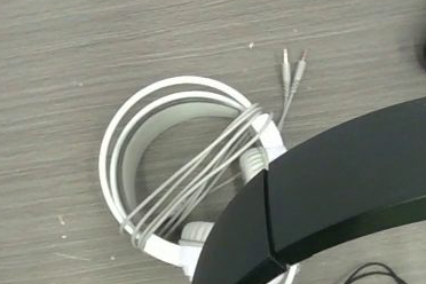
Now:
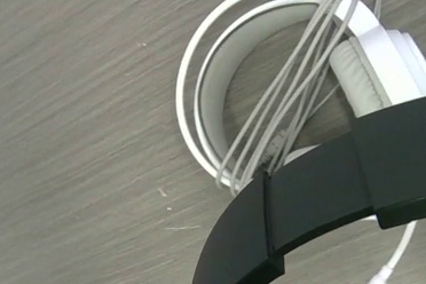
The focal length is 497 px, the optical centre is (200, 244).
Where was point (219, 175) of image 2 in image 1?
[124, 223]
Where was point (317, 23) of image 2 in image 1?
[238, 126]
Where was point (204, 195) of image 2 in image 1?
[100, 233]
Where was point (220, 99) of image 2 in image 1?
[139, 154]
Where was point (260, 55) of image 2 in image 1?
[180, 130]
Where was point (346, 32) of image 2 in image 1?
[257, 142]
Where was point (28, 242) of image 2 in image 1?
out of view
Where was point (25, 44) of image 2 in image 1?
out of view
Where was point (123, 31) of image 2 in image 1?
[63, 65]
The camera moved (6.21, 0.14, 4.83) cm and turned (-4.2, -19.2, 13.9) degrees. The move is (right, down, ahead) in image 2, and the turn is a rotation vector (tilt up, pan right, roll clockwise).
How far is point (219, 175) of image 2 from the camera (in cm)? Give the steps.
Same point in image 1: (124, 223)
Lens distortion: small
Without the rotation = (124, 223) rotated by (4.2, 19.2, -13.9) degrees = (283, 185)
Disparity in x = 283 - 219 = 64 px
Pixels from centre = 283 - 200 = 83 px
Depth = (focal length * move right - pixels from centre * move ahead) / disparity = (497 * 6.21 - 83 * 4.83) / 64 = (3086.37 - 400.89) / 64 = 2685.48 / 64 = 42.0 cm
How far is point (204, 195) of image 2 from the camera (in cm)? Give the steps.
Same point in image 1: (100, 233)
Lens distortion: small
Without the rotation = (100, 233) rotated by (4.2, 19.2, -13.9) degrees = (263, 201)
Disparity in x = 263 - 204 = 59 px
Pixels from centre = 263 - 200 = 63 px
Depth = (focal length * move right - pixels from centre * move ahead) / disparity = (497 * 6.21 - 63 * 4.83) / 59 = (3086.37 - 304.29) / 59 = 2782.08 / 59 = 47.2 cm
